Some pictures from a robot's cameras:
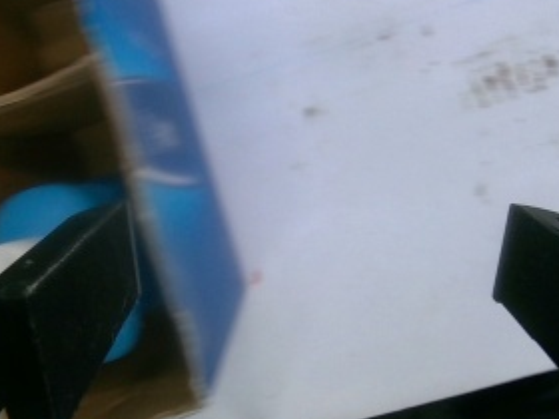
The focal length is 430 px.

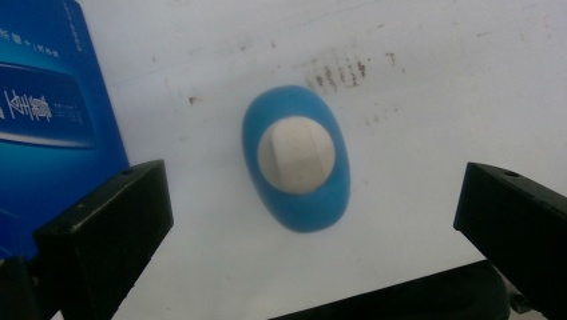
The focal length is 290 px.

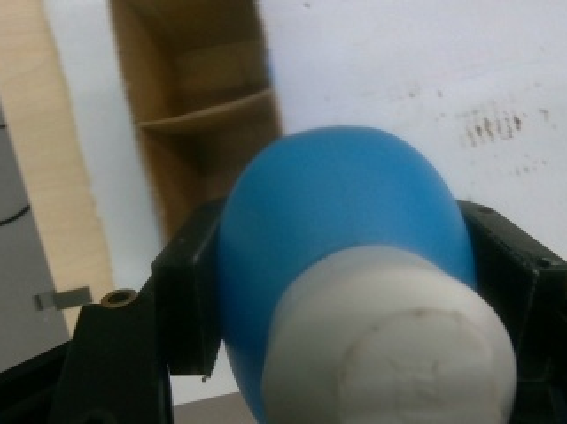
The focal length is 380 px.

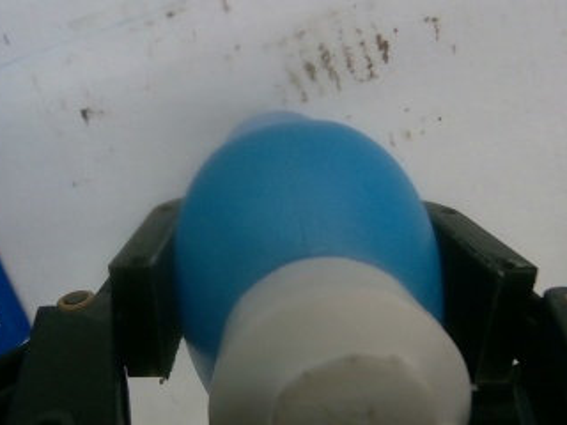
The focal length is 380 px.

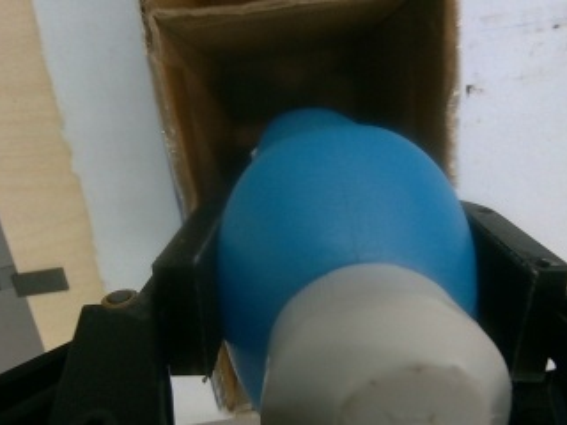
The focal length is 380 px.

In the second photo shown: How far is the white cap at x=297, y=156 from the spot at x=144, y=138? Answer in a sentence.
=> The white cap at x=297, y=156 and the spot at x=144, y=138 are 246 mm apart.
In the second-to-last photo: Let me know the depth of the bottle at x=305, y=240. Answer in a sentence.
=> The distance from the camera to the bottle at x=305, y=240 is 71 mm.
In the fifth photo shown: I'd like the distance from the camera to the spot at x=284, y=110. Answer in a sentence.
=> The z-distance from the camera to the spot at x=284, y=110 is 284 mm.
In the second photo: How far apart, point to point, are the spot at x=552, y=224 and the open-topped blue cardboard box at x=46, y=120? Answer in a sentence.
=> The straight-line distance between the spot at x=552, y=224 and the open-topped blue cardboard box at x=46, y=120 is 280 mm.
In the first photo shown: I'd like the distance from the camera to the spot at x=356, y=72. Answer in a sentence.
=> The range from the camera to the spot at x=356, y=72 is 321 mm.
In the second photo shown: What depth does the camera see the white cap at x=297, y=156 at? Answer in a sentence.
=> From the lens, the white cap at x=297, y=156 is about 115 mm away.
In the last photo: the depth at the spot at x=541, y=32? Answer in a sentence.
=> The z-distance from the camera to the spot at x=541, y=32 is 272 mm.
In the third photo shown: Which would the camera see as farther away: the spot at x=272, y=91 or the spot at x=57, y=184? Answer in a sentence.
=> Between the spot at x=272, y=91 and the spot at x=57, y=184, the greater distance from the camera belongs to the spot at x=57, y=184.
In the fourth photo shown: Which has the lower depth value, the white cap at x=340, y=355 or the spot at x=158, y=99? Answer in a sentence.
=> Weighing the white cap at x=340, y=355 against the spot at x=158, y=99 for camera distance, the nearer is the white cap at x=340, y=355.
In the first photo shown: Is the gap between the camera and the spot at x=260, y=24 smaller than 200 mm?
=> No.
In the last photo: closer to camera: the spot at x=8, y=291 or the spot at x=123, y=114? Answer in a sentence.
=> Of the spot at x=8, y=291 and the spot at x=123, y=114, the shallower in depth is the spot at x=123, y=114.
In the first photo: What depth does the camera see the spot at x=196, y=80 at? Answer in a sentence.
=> Relative to the camera, the spot at x=196, y=80 sits at a depth of 323 mm.
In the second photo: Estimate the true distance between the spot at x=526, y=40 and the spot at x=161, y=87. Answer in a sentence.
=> From the spot at x=526, y=40 to the spot at x=161, y=87 it is 382 mm.
